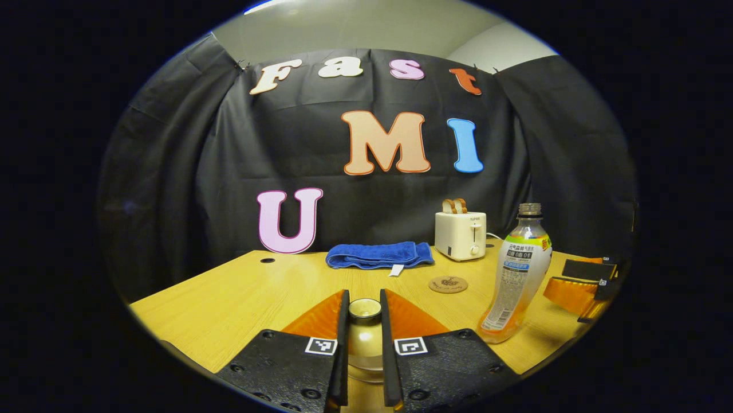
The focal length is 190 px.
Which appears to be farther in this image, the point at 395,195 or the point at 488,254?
the point at 395,195

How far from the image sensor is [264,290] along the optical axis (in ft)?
1.062

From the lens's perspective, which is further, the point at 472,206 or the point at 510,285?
the point at 472,206

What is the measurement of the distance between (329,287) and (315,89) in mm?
925

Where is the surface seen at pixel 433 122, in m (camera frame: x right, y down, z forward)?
(0.307, -0.447, 0.705)

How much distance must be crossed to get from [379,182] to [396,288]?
1.528 ft

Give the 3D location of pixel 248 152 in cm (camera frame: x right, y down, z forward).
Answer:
(-54.7, -30.0, 69.2)

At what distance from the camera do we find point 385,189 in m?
0.708

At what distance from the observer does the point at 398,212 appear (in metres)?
0.715

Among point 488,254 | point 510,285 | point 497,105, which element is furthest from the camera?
point 497,105

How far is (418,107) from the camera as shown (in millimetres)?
698

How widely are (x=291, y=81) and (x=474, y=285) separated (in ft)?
3.963

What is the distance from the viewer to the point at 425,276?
0.410m

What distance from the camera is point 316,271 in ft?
1.599

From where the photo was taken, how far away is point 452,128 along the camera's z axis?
27.79 inches

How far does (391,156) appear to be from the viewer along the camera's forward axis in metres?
0.695

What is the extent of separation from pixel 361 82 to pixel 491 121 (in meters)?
0.687
